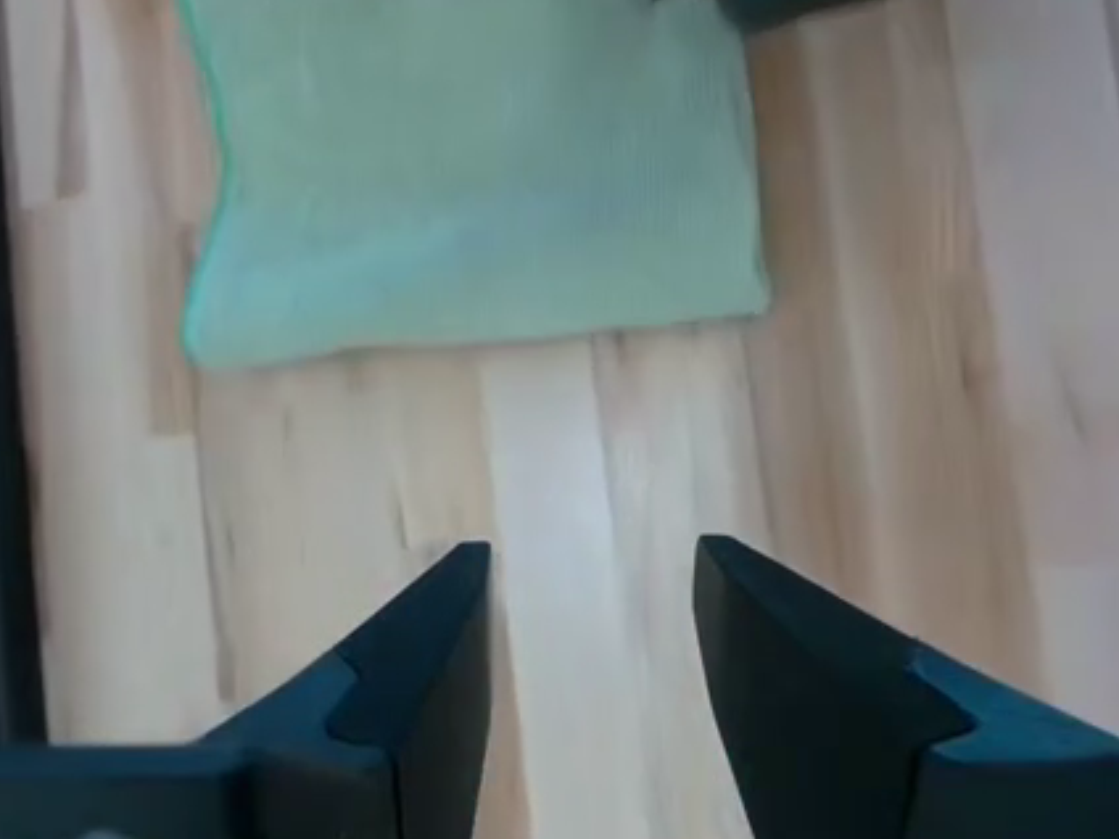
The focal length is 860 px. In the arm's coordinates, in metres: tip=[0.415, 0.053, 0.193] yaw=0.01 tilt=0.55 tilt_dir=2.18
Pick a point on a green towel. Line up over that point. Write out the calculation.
Green towel: pixel (486, 120)
Where the gripper would land: (729, 537)
Gap right in the image ≈ -0.085 m
Gap up in the image ≈ 0.159 m
Image right, in the arm's axes = (cos(yaw), sin(yaw)) = (cos(0.01), sin(0.01)) = (1.000, 0.010)
Image up, in the arm's axes = (-sin(yaw), cos(yaw)) = (-0.010, 1.000)
Move = gap right · image right + gap up · image up = -0.085 · (1.000, 0.010) + 0.159 · (-0.010, 1.000) = (-0.087, 0.158) m
Goal = tip + move = (0.415, 0.053) + (-0.087, 0.158) = (0.328, 0.211) m
Distance to move = √((-0.087)² + 0.158²) = 0.180 m
Lined up before moving (within 0.02 m)? 0.180 ≥ 0.02, so no
